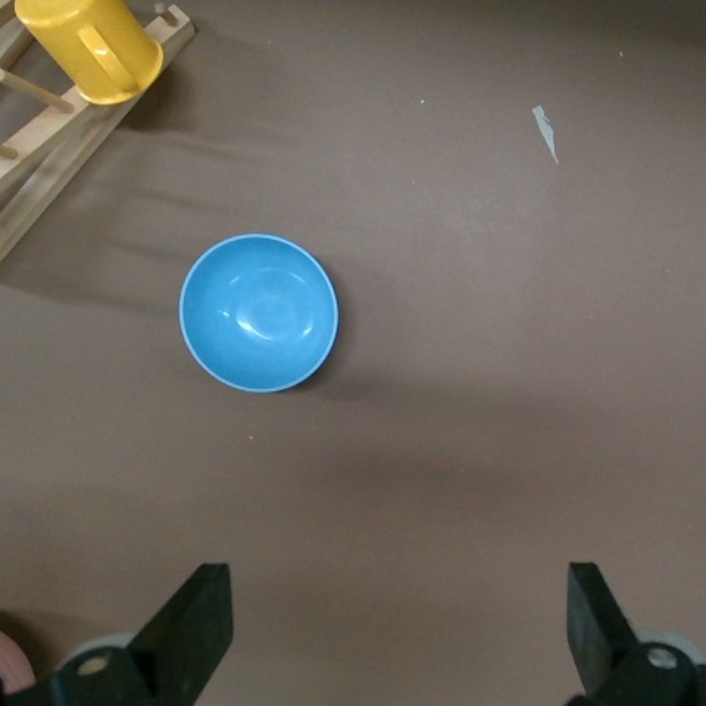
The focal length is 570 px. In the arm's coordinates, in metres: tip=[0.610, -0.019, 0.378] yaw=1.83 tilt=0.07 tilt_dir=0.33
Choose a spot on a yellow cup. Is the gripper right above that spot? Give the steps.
Yellow cup: at (94, 37)
Going straight down, the gripper lands at: (425, 363)
Offset right in the picture ≈ -0.230 m
Offset up in the picture ≈ 0.257 m
Picture right, in the arm's axes = (cos(yaw), sin(yaw)) = (cos(1.83), sin(1.83)) = (-0.256, 0.967)
Picture up, in the arm's axes = (-sin(yaw), cos(yaw)) = (-0.967, -0.256)
Move = offset right × picture right + offset up × picture up = -0.230 × (-0.256, 0.967) + 0.257 × (-0.967, -0.256) = (-0.190, -0.288) m
Goal = tip + move = (0.610, -0.019) + (-0.190, -0.288) = (0.420, -0.307) m
Distance to move = √((-0.190)² + (-0.288)²) = 0.345 m
Lined up (within 0.02 m)? 0.345 ≥ 0.02, so no
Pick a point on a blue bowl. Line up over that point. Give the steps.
Blue bowl: at (258, 297)
Going straight down, the gripper lands at: (425, 363)
Offset right in the picture ≈ -0.151 m
Offset up in the picture ≈ 0.066 m
Picture right, in the arm's axes = (cos(yaw), sin(yaw)) = (cos(1.83), sin(1.83)) = (-0.256, 0.967)
Picture up, in the arm's axes = (-sin(yaw), cos(yaw)) = (-0.967, -0.256)
Move = offset right × picture right + offset up × picture up = -0.151 × (-0.256, 0.967) + 0.066 × (-0.967, -0.256) = (-0.025, -0.163) m
Goal = tip + move = (0.610, -0.019) + (-0.025, -0.163) = (0.585, -0.182) m
Distance to move = √((-0.025)² + (-0.163)²) = 0.165 m
Lined up to begin with (within 0.02 m)? 0.165 ≥ 0.02, so no
